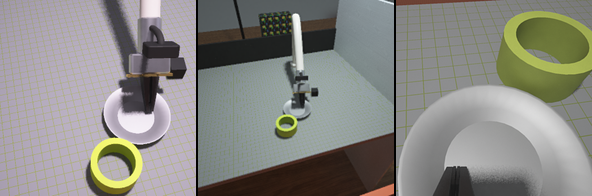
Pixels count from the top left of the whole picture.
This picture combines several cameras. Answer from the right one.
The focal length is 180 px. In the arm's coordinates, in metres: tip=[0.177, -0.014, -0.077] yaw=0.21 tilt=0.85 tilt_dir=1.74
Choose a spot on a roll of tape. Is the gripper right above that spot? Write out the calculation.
Roll of tape: pixel (551, 41)
Spot straight below the gripper: (457, 174)
Gap right in the picture ≈ 0.118 m
Gap up in the picture ≈ 0.159 m
Picture right, in the arm's axes = (cos(yaw), sin(yaw)) = (cos(0.21), sin(0.21)) = (0.978, 0.208)
Picture up, in the arm's axes = (-sin(yaw), cos(yaw)) = (-0.208, 0.978)
Move = gap right * picture right + gap up * picture up = 0.118 * (0.978, 0.208) + 0.159 * (-0.208, 0.978) = (0.082, 0.180) m
New position = tip + move = (0.177, -0.014) + (0.082, 0.180) = (0.259, 0.166) m
Distance to move = sqrt(0.082^2 + 0.180^2) = 0.198 m
Lined up (within 0.02 m)? 0.198 >= 0.02, so no
